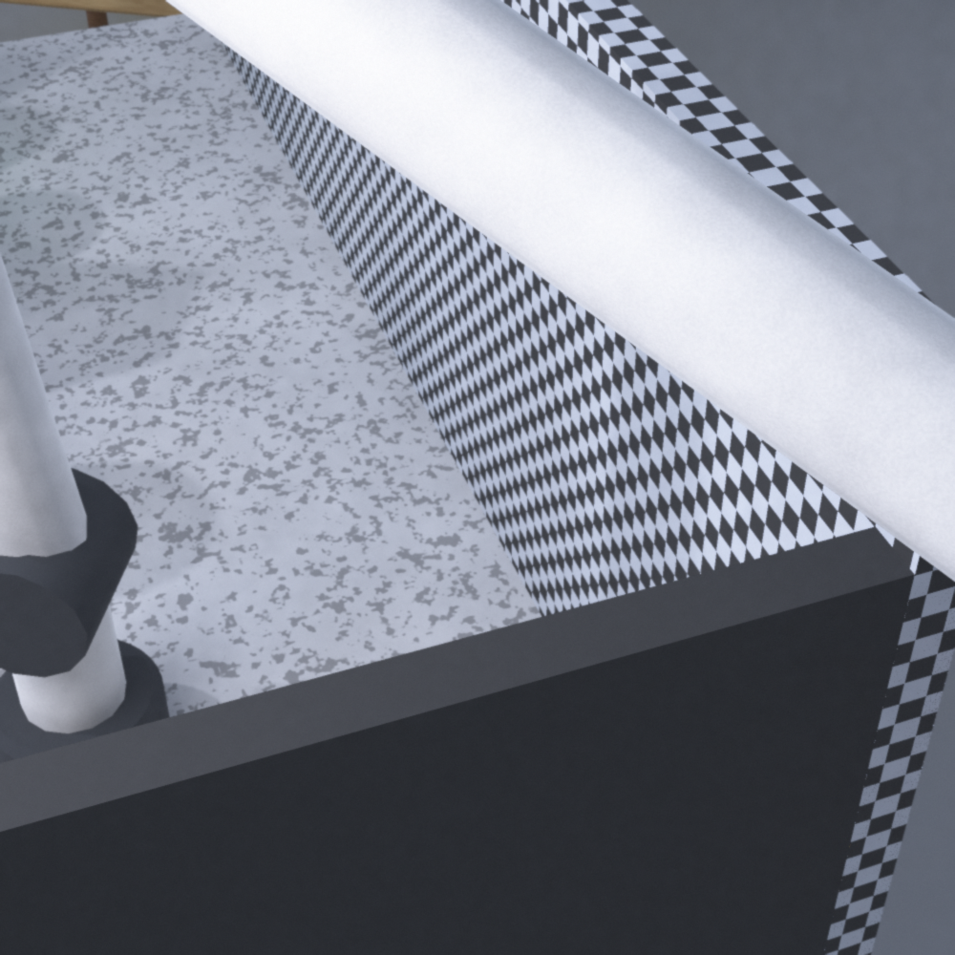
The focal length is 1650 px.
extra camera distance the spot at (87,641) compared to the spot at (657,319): 11 inches
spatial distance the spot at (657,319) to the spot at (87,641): 14 inches
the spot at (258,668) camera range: 30 inches
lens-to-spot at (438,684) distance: 16 inches
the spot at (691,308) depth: 13 inches
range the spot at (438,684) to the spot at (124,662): 13 inches
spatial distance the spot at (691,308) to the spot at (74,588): 14 inches
